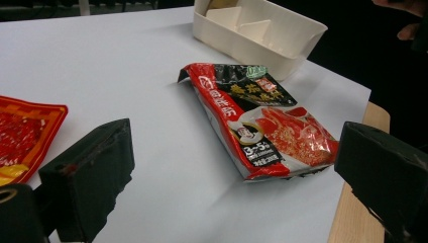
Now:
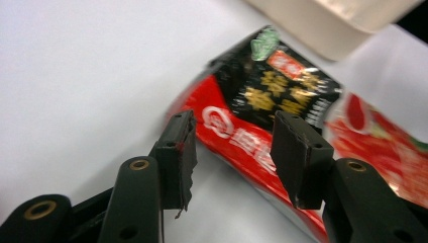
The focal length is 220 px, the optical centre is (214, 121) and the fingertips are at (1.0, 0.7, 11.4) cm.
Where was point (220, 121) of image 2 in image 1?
[206, 83]
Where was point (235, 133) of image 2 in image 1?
[211, 90]
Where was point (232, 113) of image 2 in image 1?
[215, 84]
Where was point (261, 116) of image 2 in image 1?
[232, 93]
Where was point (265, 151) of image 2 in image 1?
[222, 100]
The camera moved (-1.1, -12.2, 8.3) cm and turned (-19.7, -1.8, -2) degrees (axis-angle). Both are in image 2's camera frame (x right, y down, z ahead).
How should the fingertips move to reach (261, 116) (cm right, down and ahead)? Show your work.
Match in image 1: (232, 93)
Lens distortion: small
With the camera's turn undone = (232, 93) rotated by (19.7, 1.8, 2) degrees = (244, 10)
Shift in y = 10 - 116 = -106 px
Pixels from centre = 10 - 121 = -111 px
Depth = (focal length · move down - pixels from centre · move ahead) / shift = (220 · (-12.2) - (-111) · 8.3) / (-106) = (-2684 - (-921.3)) / (-106) = -1762.7 / (-106) = 16.6 cm
Right of the camera = (x - centre x) · depth / focal length = (261 - 214) · 16.6 / 220 = 3.5 cm
Down from the camera = (y - centre y) · depth / focal length = (116 - 121) · 16.6 / 220 = -0.4 cm
From the fingertips = (right, down, depth) - fingertips = (3.5, -0.4, 16.6) - (1.0, 0.7, 11.4) = (2.5, -1.1, 5.2) cm
Between the fingers? no
